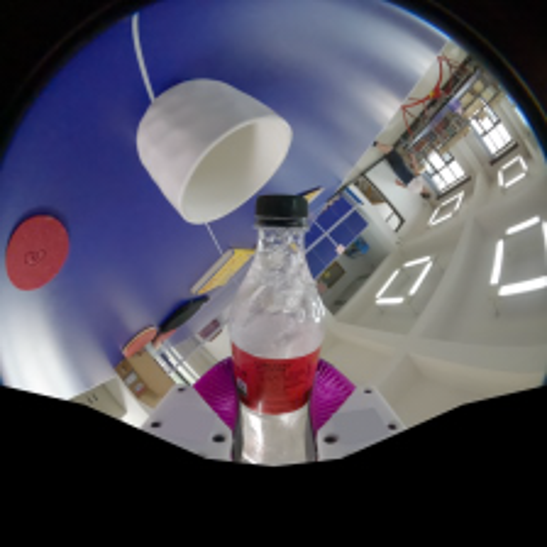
Pick the nearer of the point at (111, 382) and the point at (426, 220). the point at (111, 382)
For this photo, is the point at (409, 396) or the point at (306, 103) closer to the camera? the point at (306, 103)
The point at (223, 289) — depth? Answer in inches. Round it. roughly 45 inches
